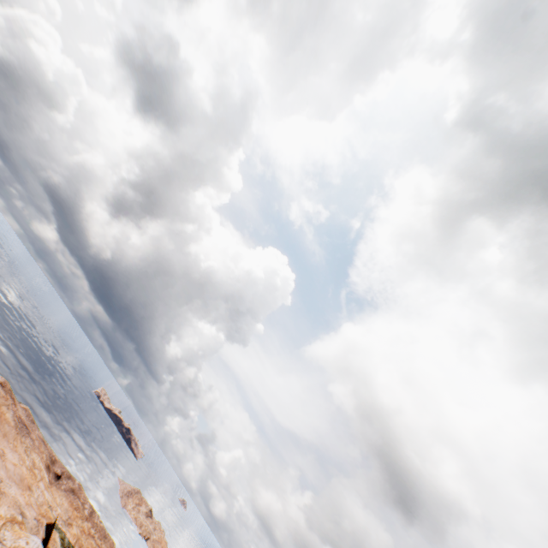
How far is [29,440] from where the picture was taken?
1203 inches

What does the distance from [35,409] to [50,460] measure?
43525mm

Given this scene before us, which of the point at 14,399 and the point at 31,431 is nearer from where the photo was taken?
the point at 14,399

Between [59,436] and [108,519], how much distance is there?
24.3 m

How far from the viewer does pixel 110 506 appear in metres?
75.4

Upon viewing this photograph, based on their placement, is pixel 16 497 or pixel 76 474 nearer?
pixel 16 497

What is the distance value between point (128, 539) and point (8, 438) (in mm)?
74705

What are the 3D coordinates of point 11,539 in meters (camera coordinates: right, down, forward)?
(-18.47, 18.65, 19.28)

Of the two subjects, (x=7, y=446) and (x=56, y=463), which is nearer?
(x=7, y=446)

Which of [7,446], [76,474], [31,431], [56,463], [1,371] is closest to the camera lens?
[7,446]

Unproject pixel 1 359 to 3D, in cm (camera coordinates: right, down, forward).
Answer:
(-6619, 2068, 6650)

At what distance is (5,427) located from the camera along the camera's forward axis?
86.3ft

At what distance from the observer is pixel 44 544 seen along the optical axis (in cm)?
2519

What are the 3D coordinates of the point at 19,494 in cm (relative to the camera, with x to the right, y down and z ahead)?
(-2196, 1901, 2362)

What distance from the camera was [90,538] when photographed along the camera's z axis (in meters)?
37.6

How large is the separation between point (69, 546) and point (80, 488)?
9730 millimetres

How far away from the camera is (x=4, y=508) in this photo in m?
21.0

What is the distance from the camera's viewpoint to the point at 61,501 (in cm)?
3531

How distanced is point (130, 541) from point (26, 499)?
243 ft

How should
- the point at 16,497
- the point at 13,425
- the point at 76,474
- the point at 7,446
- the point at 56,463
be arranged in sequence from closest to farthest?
1. the point at 16,497
2. the point at 7,446
3. the point at 13,425
4. the point at 56,463
5. the point at 76,474

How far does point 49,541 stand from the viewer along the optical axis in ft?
90.0

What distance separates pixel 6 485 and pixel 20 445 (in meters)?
6.34

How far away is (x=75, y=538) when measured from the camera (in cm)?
3434
